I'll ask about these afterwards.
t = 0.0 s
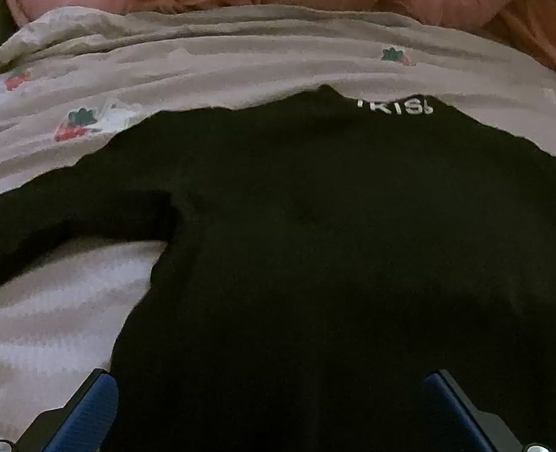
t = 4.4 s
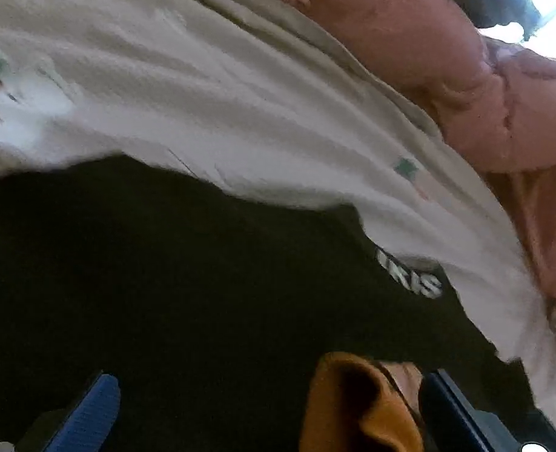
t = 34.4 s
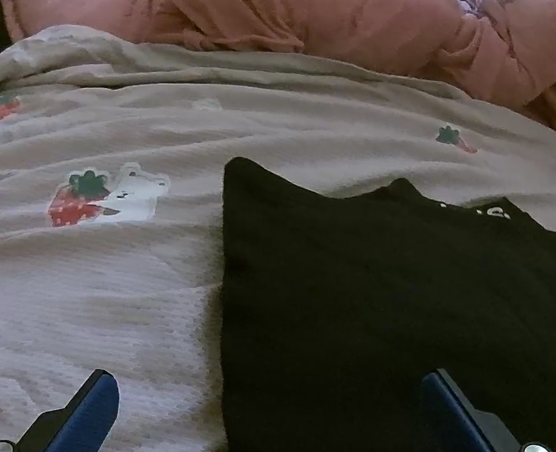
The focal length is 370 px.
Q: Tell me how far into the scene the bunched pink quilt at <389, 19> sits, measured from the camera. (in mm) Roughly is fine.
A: 474
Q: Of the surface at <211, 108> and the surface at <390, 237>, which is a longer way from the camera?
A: surface at <211, 108>
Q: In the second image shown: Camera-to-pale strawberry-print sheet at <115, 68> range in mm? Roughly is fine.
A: 209
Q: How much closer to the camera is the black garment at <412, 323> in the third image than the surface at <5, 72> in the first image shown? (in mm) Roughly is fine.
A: 293
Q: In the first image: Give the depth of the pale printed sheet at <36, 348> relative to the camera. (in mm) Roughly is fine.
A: 164
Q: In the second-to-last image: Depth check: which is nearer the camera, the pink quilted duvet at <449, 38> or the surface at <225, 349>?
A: surface at <225, 349>
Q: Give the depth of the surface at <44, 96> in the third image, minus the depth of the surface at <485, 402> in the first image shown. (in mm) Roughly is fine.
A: 237
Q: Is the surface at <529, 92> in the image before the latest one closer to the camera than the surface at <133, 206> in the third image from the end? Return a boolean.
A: false
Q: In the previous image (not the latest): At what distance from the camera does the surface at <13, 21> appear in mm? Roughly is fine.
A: 172
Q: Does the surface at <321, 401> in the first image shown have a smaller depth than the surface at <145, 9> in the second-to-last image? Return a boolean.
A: true
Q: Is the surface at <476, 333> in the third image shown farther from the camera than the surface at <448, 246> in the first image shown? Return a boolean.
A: false
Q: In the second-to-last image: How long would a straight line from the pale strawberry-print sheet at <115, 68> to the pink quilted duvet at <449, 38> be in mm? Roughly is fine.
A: 438
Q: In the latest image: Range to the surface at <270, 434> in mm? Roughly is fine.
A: 134
